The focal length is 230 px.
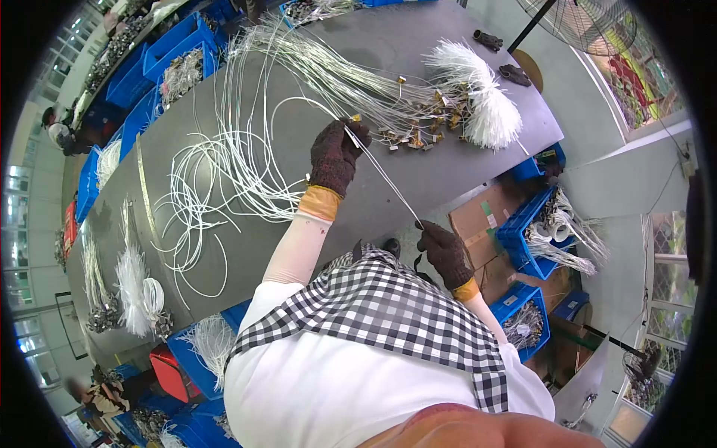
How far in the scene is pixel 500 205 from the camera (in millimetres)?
1381

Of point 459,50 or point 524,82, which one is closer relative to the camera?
point 459,50

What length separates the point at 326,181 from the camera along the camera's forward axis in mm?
371

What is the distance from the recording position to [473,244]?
1.367m

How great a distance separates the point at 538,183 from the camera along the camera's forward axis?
113.9cm

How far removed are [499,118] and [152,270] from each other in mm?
1365

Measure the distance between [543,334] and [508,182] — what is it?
1.121 meters

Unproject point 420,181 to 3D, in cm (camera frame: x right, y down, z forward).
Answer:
(20.8, -14.3, 70.6)

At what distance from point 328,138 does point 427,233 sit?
264mm

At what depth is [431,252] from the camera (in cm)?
43.1

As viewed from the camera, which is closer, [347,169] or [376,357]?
[376,357]

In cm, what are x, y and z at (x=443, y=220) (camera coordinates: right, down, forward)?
(57.1, -4.0, 140.9)

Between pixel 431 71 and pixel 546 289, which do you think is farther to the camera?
pixel 546 289

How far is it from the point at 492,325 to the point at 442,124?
604 millimetres

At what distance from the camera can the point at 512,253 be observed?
1.234 metres

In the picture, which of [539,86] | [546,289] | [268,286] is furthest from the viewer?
[546,289]

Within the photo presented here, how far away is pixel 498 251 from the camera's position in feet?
4.390

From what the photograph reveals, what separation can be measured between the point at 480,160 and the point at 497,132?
0.446ft

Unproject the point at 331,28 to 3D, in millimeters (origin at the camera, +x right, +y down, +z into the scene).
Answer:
(-97, -821, 684)

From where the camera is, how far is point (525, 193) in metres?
1.249

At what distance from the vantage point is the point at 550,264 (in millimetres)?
1020

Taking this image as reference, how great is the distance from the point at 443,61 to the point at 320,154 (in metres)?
0.583

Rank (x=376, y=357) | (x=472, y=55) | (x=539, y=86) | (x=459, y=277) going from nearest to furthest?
(x=376, y=357)
(x=459, y=277)
(x=472, y=55)
(x=539, y=86)
